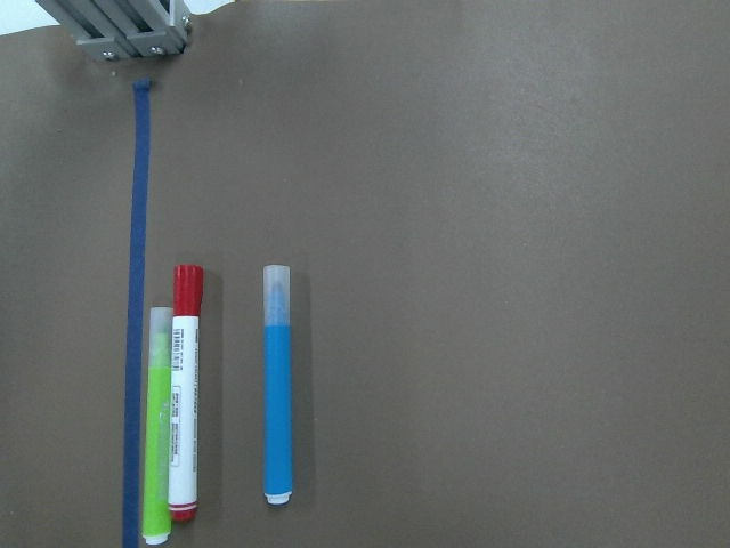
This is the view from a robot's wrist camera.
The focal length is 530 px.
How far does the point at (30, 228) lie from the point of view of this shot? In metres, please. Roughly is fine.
0.34 metres
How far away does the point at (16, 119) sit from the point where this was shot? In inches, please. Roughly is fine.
14 inches
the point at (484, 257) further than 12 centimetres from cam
Yes
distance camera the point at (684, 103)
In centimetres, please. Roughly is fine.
31 centimetres
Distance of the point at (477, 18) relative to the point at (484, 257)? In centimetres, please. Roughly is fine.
15 centimetres
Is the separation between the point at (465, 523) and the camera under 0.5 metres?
Yes
